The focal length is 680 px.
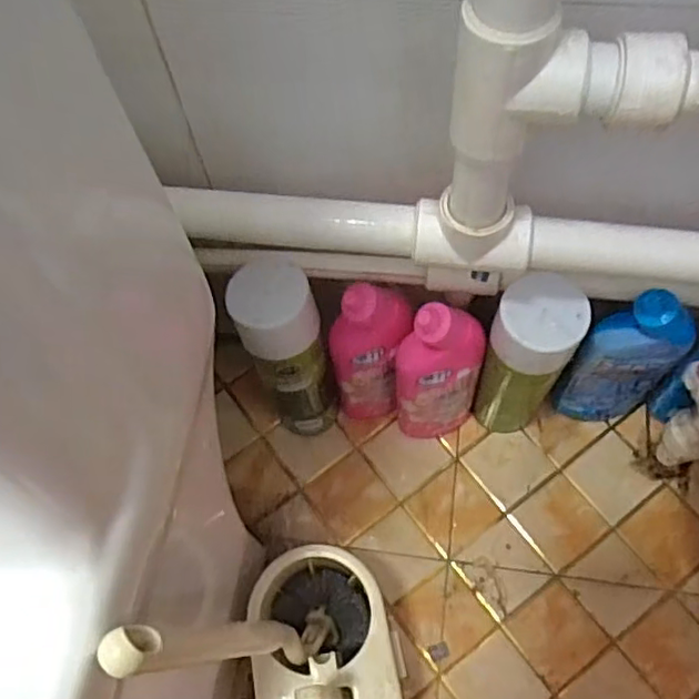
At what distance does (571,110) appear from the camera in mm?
304

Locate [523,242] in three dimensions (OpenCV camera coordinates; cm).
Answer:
(10.5, -6.5, 41.3)

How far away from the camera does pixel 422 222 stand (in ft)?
1.367

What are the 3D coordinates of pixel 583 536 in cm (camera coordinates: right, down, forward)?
(22.0, 17.6, 64.4)

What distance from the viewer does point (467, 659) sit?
0.605m

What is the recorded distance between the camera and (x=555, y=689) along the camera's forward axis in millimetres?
592

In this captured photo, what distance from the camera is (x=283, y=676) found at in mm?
493

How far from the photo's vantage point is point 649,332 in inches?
19.88

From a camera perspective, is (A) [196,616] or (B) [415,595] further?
(B) [415,595]

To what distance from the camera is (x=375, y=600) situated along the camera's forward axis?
0.518 metres

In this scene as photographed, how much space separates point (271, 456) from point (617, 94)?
0.500 meters

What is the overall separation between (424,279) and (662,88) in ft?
0.839

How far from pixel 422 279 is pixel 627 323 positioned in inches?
6.30

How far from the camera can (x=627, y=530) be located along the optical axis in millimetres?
641

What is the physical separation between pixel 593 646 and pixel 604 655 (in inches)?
0.44

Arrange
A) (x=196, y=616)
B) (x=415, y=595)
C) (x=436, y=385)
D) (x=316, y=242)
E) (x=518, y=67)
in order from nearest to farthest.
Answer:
(x=518, y=67), (x=316, y=242), (x=196, y=616), (x=436, y=385), (x=415, y=595)

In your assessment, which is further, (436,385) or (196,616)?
(436,385)

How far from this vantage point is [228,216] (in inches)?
16.80

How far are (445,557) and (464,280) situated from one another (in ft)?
0.902

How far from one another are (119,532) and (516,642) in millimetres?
443

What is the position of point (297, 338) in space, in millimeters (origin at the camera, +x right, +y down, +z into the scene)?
(-39, -8, 521)

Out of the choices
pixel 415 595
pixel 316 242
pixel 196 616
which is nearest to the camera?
pixel 316 242

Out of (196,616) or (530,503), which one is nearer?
(196,616)
